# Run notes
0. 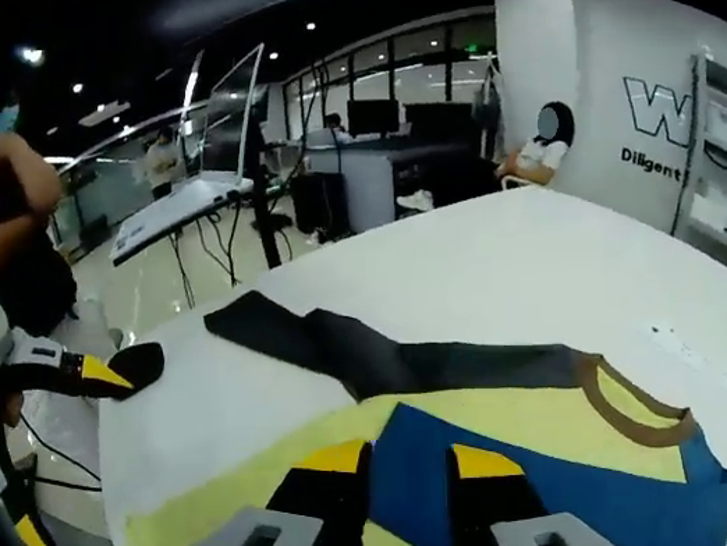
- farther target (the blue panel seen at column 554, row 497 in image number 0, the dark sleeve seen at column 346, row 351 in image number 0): The dark sleeve.
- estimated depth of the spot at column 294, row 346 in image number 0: 28.3 cm.
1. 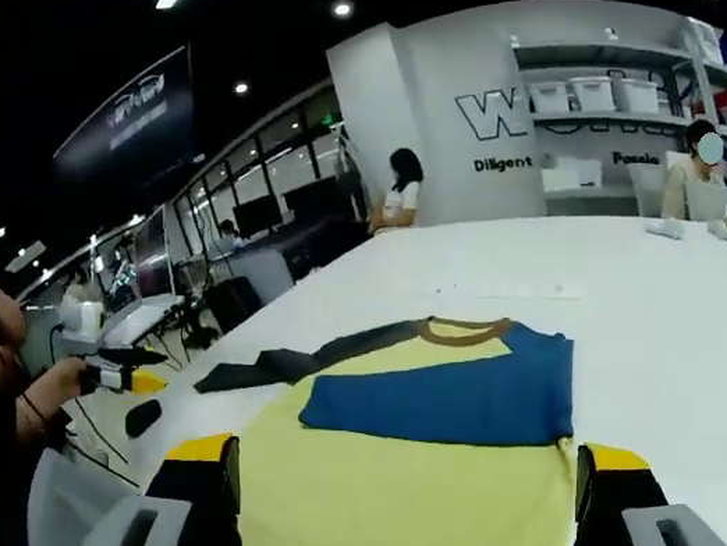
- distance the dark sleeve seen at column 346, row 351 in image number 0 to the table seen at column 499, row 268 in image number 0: 25.5 cm.
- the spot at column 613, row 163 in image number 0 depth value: 156.5 cm.
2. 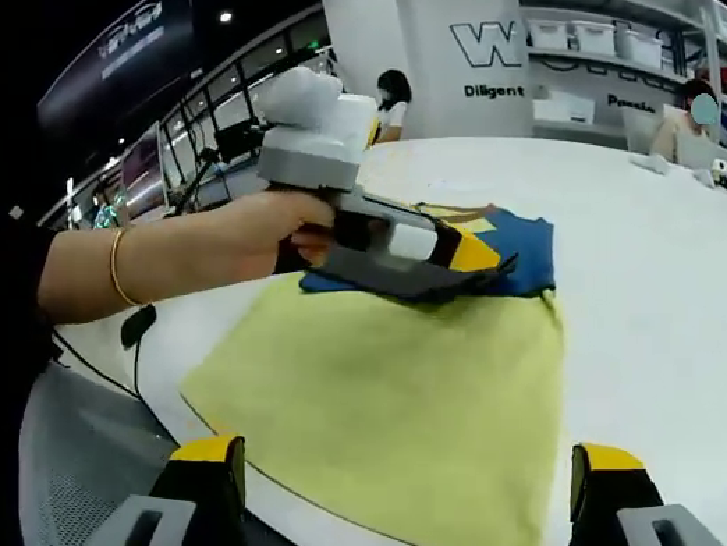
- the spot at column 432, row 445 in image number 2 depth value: 16.8 cm.
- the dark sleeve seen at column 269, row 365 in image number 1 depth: 43.4 cm.
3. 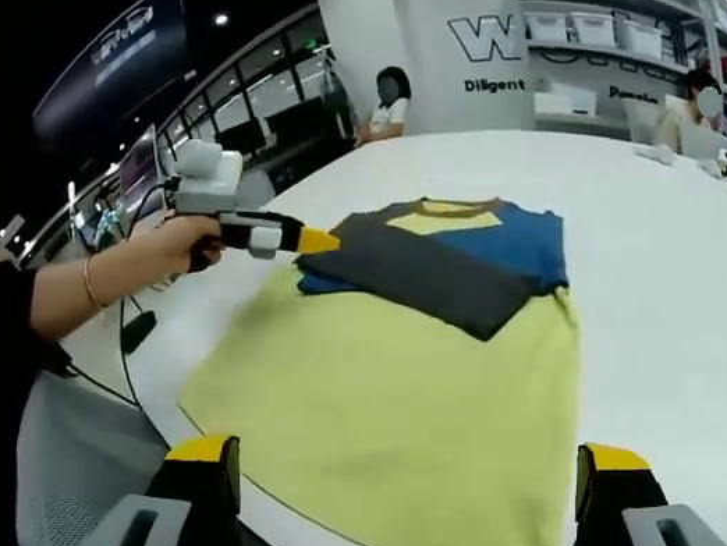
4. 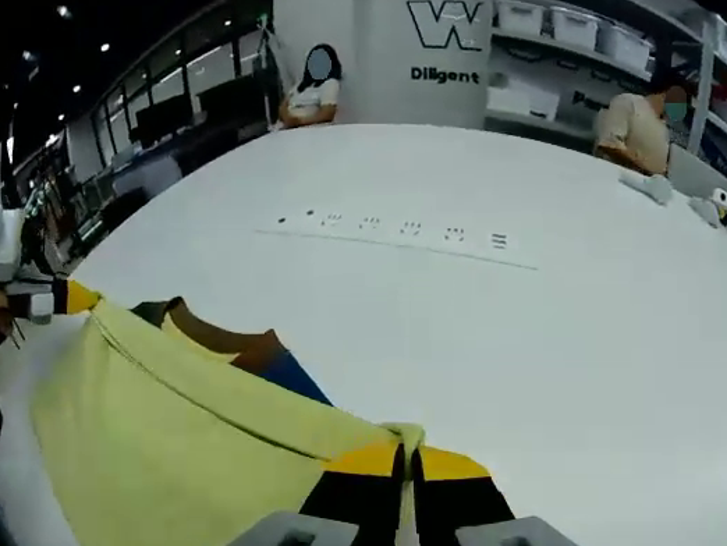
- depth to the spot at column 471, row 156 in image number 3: 65.5 cm.
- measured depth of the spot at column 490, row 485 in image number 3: 12.5 cm.
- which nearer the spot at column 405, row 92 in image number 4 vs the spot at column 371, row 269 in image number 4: The spot at column 371, row 269 in image number 4.
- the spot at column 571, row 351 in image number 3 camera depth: 17.6 cm.
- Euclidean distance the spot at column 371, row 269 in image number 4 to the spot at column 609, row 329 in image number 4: 19.3 cm.
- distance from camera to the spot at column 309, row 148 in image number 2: 15.4 cm.
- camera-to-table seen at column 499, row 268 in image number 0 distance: 37.8 cm.
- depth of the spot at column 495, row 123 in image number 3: 218.0 cm.
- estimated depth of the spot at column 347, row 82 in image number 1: 242.7 cm.
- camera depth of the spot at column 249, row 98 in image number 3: 357.1 cm.
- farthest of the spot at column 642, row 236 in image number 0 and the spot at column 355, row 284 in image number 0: The spot at column 642, row 236 in image number 0.
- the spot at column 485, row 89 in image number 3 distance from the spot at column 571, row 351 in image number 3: 265.5 cm.
